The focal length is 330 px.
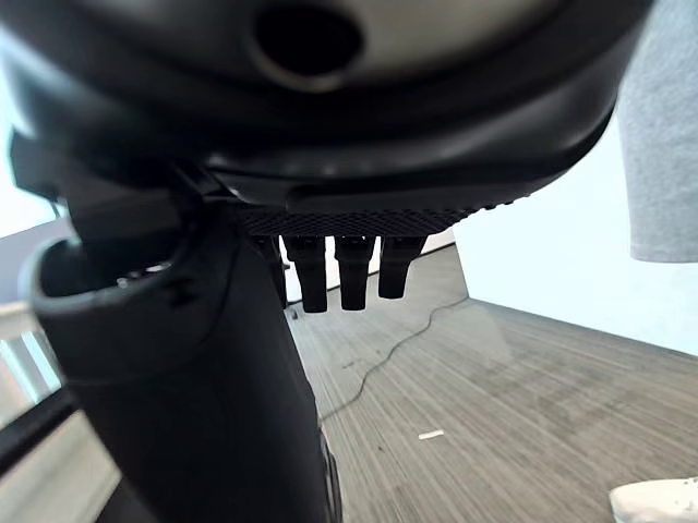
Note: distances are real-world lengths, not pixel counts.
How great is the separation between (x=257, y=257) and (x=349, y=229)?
0.090 ft

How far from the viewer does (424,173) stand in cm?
5.6

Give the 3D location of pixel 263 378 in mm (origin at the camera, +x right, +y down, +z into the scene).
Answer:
(-16, 20, 62)

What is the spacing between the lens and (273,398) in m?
0.063

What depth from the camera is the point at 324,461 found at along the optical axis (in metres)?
0.086

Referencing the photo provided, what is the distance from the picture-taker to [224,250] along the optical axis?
0.058 m

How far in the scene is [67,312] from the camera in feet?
0.149

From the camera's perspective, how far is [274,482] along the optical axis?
65mm

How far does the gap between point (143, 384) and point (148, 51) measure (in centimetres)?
4.6

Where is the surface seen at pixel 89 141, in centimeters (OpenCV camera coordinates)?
(-3.7, -1.9, 4.7)

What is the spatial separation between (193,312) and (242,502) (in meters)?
0.039

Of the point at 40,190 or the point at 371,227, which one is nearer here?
the point at 40,190

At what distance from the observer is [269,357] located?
64 mm

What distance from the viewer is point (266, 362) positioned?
63 mm

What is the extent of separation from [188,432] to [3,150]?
0.051 meters

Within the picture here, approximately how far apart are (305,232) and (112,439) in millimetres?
57

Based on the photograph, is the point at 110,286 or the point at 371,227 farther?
the point at 371,227

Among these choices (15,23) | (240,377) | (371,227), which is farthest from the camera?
(371,227)

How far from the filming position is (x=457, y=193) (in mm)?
60

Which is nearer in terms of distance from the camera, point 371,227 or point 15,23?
point 15,23

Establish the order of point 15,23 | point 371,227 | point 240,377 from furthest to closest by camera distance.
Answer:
point 371,227 > point 240,377 > point 15,23

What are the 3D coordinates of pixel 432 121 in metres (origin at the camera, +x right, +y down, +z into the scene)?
(0.013, -0.023, 0.050)

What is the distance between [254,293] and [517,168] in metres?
0.053
